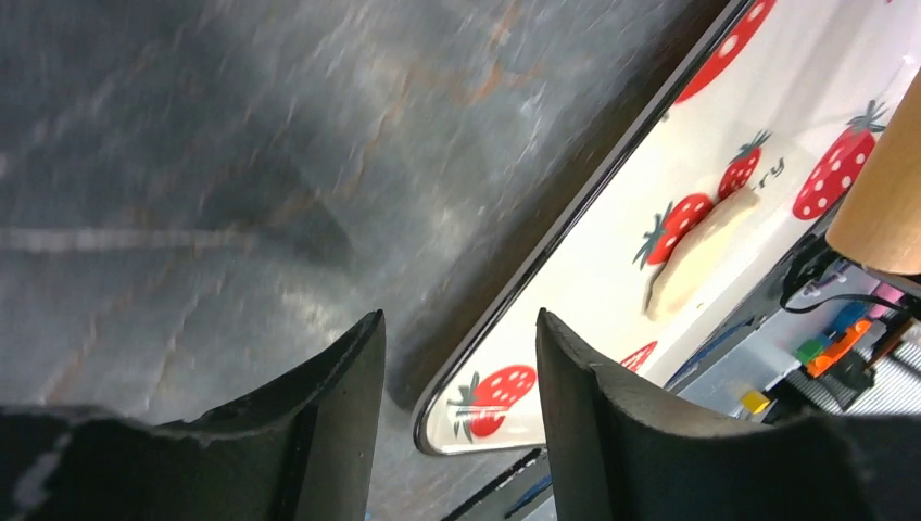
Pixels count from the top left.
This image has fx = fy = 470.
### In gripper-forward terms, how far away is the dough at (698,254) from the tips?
approx. 9.7 centimetres

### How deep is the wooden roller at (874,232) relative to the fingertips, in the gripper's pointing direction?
approx. 5.7 centimetres

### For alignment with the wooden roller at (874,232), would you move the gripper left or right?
right

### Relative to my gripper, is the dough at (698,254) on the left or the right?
right

